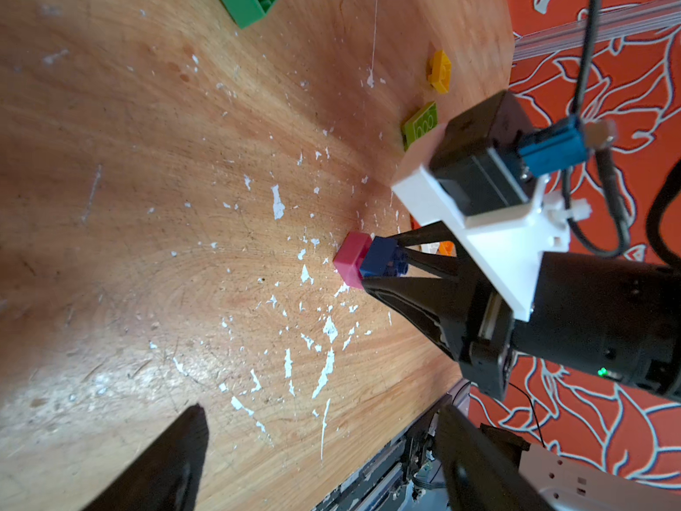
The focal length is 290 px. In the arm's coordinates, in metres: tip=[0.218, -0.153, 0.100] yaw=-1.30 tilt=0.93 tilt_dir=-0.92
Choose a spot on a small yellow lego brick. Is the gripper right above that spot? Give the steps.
Small yellow lego brick: pixel (439, 77)
Going straight down, the gripper lands at: (188, 341)
Offset right in the image ≈ 0.287 m
Offset up in the image ≈ 0.188 m
Image right, in the arm's axes = (cos(yaw), sin(yaw)) = (cos(-1.30), sin(-1.30)) = (0.267, -0.964)
Image up, in the arm's axes = (-sin(yaw), cos(yaw)) = (0.964, 0.267)
Move = offset right × image right + offset up × image up = 0.287 × (0.267, -0.964) + 0.188 × (0.964, 0.267) = (0.258, -0.226) m
New position = tip + move = (0.218, -0.153) + (0.258, -0.226) = (0.476, -0.379) m
Length of the move = √(0.258² + (-0.226)²) = 0.343 m
Lined up (within 0.02 m)? 0.343 ≥ 0.02, so no
